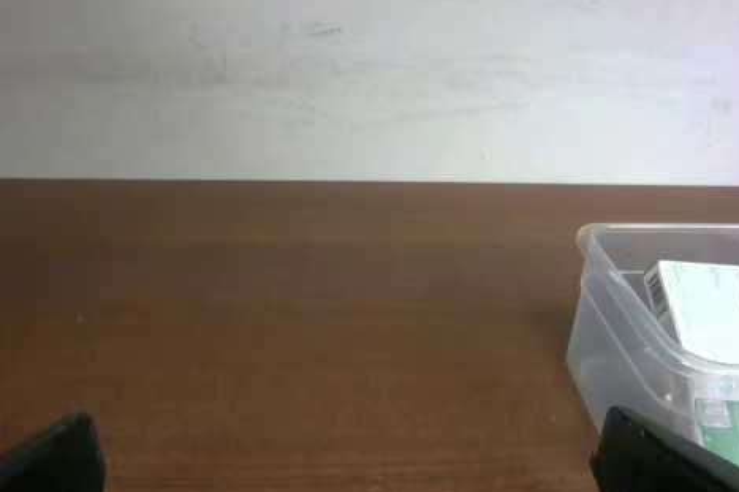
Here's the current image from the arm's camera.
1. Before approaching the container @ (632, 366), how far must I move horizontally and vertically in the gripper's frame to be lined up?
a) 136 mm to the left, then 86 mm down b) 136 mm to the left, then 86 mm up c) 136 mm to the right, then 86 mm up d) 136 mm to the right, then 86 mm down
d
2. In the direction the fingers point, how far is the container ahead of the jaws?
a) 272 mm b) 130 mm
b
